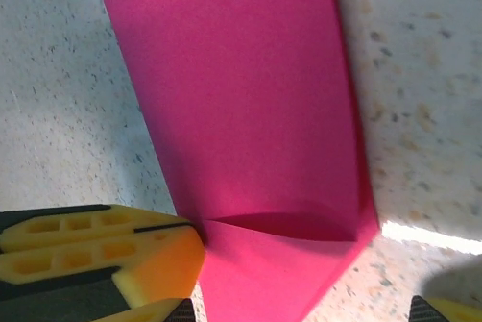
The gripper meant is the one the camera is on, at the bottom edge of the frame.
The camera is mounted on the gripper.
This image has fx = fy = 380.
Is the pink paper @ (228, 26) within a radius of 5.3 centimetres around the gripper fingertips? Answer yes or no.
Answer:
No.
